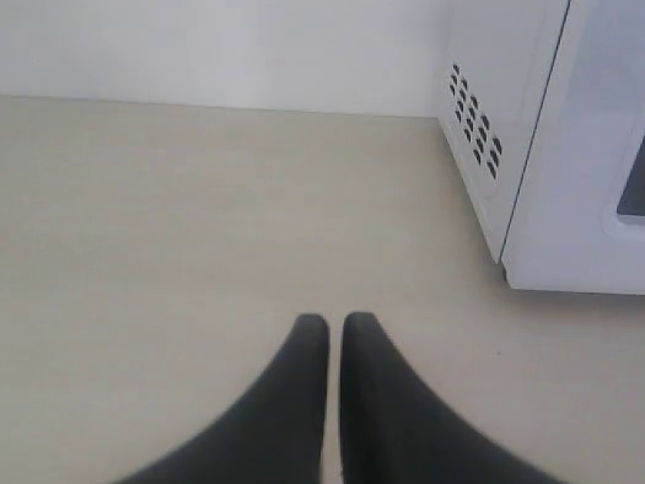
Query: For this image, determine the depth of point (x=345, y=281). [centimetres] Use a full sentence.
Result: Along the camera's viewing axis, point (x=345, y=281) is 42.4 centimetres out.
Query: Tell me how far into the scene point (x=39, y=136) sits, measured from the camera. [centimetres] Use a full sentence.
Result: The depth of point (x=39, y=136) is 57.9 centimetres.
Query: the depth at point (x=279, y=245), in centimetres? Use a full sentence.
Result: Point (x=279, y=245) lies at roughly 45.5 centimetres from the camera.
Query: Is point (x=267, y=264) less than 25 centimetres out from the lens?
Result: no
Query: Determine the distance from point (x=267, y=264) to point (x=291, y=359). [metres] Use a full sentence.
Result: The Euclidean distance from point (x=267, y=264) to point (x=291, y=359) measures 0.342 metres.
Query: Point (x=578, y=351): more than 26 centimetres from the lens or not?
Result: yes
